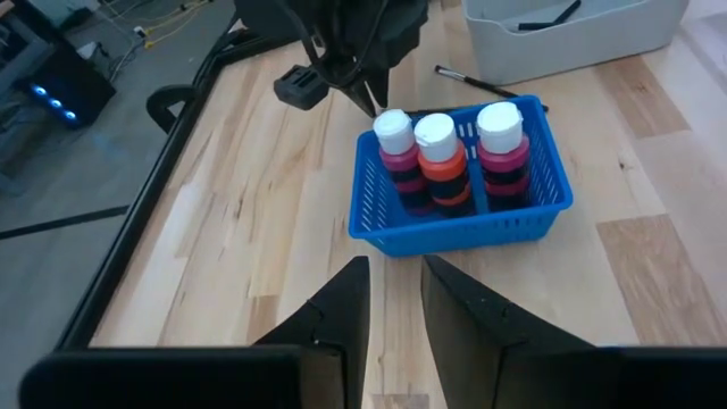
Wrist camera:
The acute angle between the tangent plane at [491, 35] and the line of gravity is 10 deg.
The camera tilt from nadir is 42 deg.
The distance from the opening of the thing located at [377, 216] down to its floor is 5.6cm.
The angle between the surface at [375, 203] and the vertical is 12 deg.
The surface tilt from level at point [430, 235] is 80 deg.
